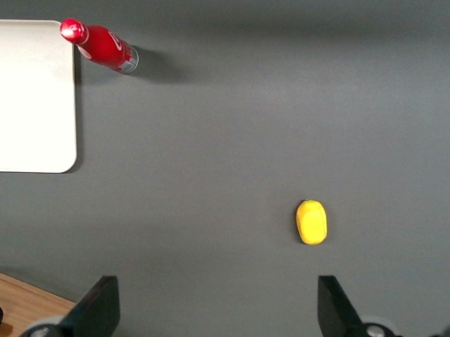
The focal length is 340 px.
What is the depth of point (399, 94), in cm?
59.5
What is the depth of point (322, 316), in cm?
13.3
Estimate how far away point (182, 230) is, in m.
0.63
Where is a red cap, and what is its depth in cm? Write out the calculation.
Position in the image: (75, 32)
Endpoints: (69, 41), (79, 21)
Apparent size = √((79 - 69)² + (41 - 21)²) = 22 px
Real size ≈ 2.8 cm
Depth = focal length · real size / apparent size = 340 · 2.8 / 22 = 43.3 cm
